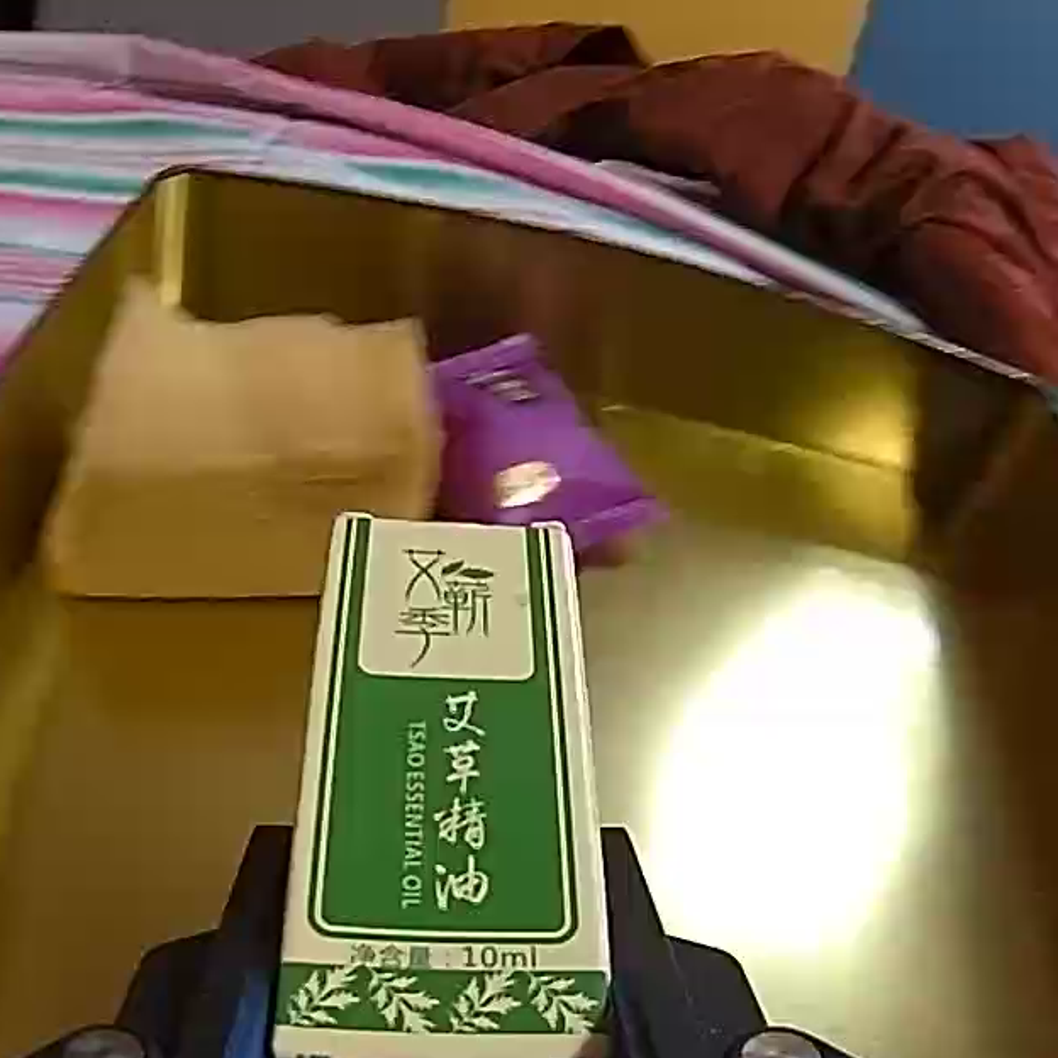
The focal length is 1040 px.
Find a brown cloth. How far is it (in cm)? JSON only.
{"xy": [980, 234], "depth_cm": 38.5}
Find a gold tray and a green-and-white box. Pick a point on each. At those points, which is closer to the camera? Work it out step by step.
Gold tray: at (877, 679), depth ~ 25.7 cm
Green-and-white box: at (443, 938), depth ~ 9.3 cm
Compare the depths: 9.3 < 25.7
Closer to the camera: green-and-white box
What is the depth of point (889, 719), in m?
0.248
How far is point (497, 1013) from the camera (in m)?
0.088
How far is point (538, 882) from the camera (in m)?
0.097
